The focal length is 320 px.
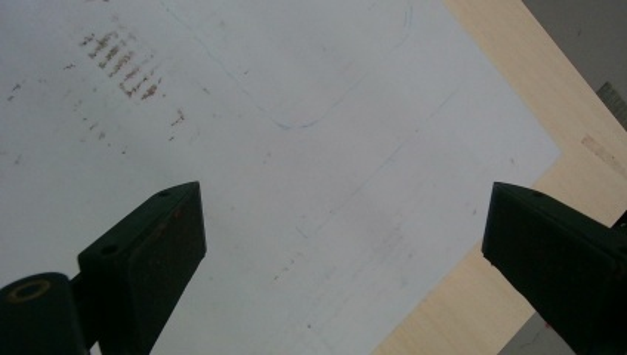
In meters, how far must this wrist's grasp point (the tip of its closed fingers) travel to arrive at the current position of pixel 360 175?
0.20

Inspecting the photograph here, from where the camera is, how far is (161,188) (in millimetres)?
280

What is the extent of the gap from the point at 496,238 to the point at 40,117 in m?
0.34

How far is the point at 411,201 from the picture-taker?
0.31 metres

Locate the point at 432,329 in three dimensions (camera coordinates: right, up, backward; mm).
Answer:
(118, -151, -317)

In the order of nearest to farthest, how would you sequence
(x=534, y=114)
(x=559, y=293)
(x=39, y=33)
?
(x=559, y=293) → (x=39, y=33) → (x=534, y=114)

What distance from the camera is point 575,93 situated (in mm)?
350

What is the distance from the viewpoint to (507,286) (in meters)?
0.33

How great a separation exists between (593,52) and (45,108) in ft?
4.96

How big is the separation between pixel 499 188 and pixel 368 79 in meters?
0.23

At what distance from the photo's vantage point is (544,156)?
33.2 cm

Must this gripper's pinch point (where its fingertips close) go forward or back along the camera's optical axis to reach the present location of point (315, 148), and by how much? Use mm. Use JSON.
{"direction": "forward", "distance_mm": 186}

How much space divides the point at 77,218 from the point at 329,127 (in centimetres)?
23.1

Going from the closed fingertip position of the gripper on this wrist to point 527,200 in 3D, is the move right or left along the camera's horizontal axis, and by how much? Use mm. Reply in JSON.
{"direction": "right", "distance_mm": 46}

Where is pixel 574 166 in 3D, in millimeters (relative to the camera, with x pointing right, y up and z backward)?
(281, 11, -342)

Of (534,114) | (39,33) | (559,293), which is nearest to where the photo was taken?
(559,293)

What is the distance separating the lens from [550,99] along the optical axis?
1.123 ft

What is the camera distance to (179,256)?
81mm

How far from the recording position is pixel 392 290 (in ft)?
1.01

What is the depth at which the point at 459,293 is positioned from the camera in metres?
0.32

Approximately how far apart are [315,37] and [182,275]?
268 millimetres

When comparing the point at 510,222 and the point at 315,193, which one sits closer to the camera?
the point at 510,222

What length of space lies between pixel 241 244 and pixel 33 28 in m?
0.25

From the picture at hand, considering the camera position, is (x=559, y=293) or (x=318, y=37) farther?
(x=318, y=37)

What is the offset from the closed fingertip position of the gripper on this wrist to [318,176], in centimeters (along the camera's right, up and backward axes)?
(-0.4, 0.7, -18.6)

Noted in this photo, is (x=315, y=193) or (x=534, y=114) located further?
(x=534, y=114)

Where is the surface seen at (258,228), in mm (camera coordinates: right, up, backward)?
(-50, -47, -291)
